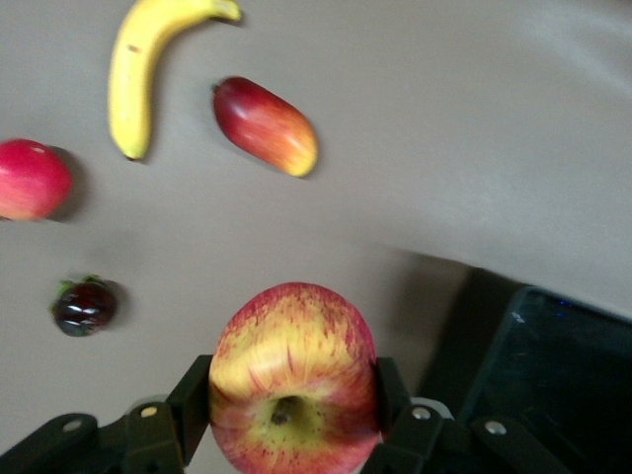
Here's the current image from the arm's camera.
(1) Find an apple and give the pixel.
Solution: (293, 381)
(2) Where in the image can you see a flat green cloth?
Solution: The camera can't see the flat green cloth from here.
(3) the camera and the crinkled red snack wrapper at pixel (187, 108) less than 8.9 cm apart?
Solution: I can't find the crinkled red snack wrapper in this picture.
